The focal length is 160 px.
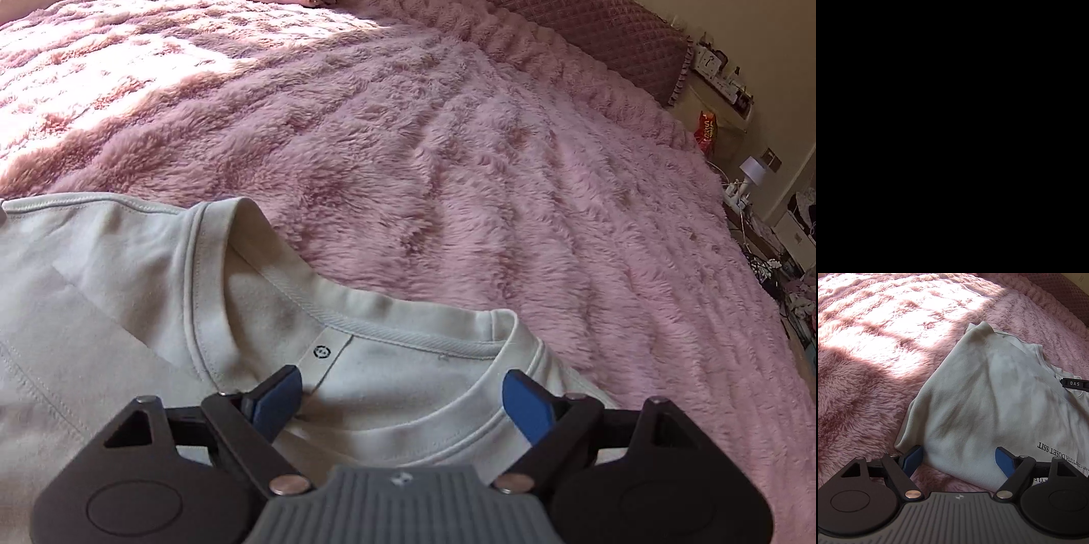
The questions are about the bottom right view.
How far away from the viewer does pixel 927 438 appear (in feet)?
0.467

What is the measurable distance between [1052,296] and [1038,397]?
1795 mm

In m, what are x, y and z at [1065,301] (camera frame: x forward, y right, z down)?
(1.131, 1.298, -1.281)

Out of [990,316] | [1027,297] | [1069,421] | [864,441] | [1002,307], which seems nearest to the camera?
[864,441]

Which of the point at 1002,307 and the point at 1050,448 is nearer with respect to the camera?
the point at 1050,448

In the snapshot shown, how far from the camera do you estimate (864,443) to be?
0.122m

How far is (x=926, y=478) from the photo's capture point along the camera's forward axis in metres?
0.132

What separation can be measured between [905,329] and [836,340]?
0.111 metres

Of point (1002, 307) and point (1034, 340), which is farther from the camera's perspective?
point (1002, 307)

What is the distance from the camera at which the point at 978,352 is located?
0.714ft

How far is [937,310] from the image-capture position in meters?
0.280

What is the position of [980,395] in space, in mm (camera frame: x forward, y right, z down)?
(176, 30, -14)

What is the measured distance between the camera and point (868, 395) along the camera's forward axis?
0.146 meters

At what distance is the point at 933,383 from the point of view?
167mm

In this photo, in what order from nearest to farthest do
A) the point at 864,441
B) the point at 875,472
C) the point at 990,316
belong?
1. the point at 875,472
2. the point at 864,441
3. the point at 990,316

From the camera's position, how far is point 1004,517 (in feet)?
0.144

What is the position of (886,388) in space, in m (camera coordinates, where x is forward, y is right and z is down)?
(0.157, -0.072, -0.021)

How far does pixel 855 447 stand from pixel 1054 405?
0.281 m

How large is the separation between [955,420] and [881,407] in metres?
0.075

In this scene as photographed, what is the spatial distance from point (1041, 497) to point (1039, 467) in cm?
3.5

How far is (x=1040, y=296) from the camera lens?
3.350 ft

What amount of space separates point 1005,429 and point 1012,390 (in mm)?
64
